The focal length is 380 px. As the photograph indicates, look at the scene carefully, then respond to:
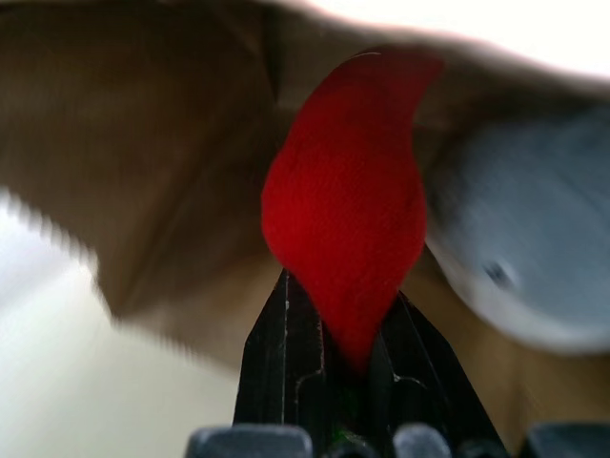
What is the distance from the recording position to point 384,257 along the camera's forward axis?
64 millimetres

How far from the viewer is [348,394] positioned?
0.206 ft

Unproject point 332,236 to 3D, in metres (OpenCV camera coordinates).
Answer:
(0.005, 0.001, 0.064)

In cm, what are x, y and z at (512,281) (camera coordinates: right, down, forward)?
(5.8, 1.4, 10.3)

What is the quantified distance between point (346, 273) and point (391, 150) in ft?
0.080

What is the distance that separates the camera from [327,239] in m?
0.065

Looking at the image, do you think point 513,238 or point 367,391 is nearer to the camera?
point 367,391

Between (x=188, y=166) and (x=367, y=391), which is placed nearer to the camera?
(x=367, y=391)

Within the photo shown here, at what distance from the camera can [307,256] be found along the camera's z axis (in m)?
0.068

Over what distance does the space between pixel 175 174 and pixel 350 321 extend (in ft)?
0.303

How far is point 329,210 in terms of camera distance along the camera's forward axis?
64 millimetres

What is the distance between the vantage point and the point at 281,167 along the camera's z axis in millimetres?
75

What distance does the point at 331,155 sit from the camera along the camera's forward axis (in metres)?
0.067

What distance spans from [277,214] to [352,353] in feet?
0.095

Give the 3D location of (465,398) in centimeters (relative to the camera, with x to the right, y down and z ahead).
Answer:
(2.6, 2.7, 5.9)

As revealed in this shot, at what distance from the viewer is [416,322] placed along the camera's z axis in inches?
2.53

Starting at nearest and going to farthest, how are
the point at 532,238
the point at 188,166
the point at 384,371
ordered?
the point at 384,371 < the point at 532,238 < the point at 188,166

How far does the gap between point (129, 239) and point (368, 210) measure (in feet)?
0.290

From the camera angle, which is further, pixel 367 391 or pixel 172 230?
pixel 172 230

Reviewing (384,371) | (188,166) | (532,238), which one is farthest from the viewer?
(188,166)

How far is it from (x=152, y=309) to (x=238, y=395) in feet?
0.273

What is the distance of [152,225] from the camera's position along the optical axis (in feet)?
0.415

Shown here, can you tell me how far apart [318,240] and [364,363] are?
0.073 feet
